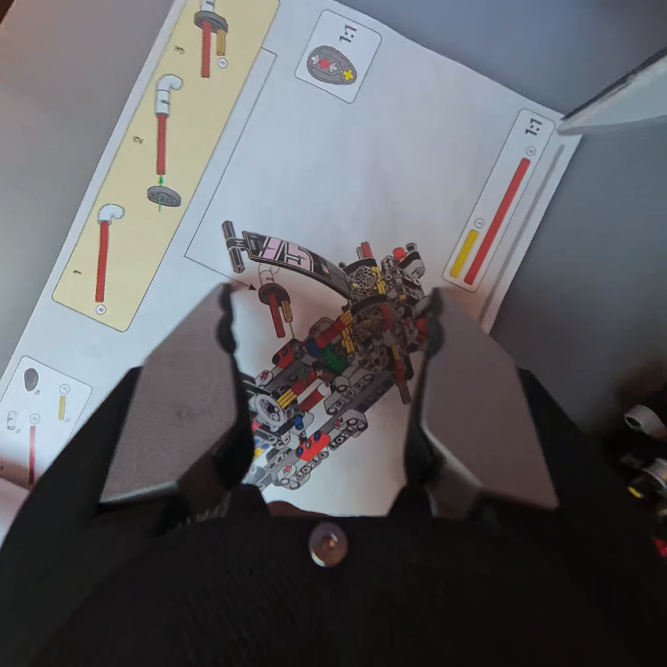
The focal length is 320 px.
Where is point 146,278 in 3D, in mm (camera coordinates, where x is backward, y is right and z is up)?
(-146, -86, 26)

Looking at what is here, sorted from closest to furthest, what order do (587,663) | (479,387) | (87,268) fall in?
1. (587,663)
2. (479,387)
3. (87,268)

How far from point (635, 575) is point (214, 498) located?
7.4cm

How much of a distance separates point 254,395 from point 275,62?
15.5 cm

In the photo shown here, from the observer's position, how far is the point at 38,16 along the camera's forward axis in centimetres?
14.7

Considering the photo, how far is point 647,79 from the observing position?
0.082 m

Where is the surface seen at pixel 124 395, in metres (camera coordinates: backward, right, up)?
(-0.081, -0.052, -0.015)

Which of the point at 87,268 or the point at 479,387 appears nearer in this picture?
the point at 479,387

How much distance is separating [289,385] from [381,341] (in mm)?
47

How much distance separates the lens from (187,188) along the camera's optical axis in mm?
146

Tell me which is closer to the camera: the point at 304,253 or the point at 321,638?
the point at 321,638

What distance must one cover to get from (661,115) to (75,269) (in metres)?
0.218

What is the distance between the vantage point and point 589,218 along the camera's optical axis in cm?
15.2

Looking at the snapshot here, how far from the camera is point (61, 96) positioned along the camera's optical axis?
0.485ft

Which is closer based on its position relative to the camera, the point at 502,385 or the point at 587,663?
the point at 587,663

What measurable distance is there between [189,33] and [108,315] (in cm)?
13.6

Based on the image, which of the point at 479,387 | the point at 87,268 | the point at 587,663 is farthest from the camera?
the point at 87,268

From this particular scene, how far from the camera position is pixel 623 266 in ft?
0.501

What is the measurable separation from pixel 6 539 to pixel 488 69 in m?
0.227

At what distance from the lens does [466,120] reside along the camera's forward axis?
148 mm

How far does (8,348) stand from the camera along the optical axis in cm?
15.0

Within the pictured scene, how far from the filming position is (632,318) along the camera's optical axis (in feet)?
0.503

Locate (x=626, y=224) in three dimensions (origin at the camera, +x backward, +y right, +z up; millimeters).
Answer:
(-152, 139, 52)
